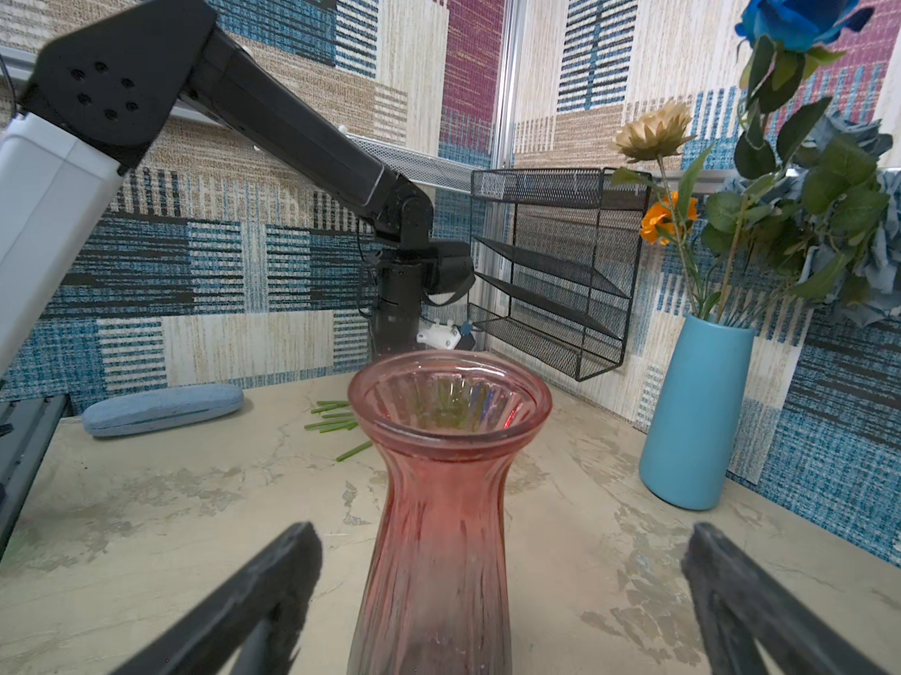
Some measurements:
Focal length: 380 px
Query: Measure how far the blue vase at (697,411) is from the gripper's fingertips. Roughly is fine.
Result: 41 centimeters
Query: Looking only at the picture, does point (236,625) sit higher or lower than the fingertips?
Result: lower
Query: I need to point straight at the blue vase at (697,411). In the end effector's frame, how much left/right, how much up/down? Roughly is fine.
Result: right by 23 centimeters and down by 18 centimeters
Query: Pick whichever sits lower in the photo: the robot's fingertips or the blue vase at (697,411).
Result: the robot's fingertips
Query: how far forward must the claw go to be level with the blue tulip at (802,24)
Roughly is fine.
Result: 21 centimeters
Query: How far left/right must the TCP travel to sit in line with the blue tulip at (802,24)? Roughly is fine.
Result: right by 18 centimeters
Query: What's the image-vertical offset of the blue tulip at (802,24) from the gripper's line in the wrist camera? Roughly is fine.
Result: up by 14 centimeters
